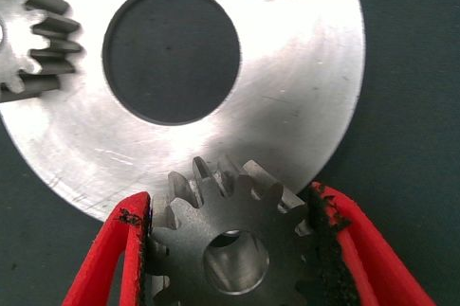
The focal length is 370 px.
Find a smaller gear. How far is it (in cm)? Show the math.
Location: (228, 275)
Edge pixels: (150, 240), (306, 252)
Size in pixels = √((306 − 150)² + (252 − 240)²) = 156 px
True size ≈ 3.7 cm
Depth = focal length × true size / size in pixels = 370 × 3.7 / 156 = 8.8 cm
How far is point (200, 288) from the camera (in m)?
0.084
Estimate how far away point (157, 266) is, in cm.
8.4
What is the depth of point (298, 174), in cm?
13.4
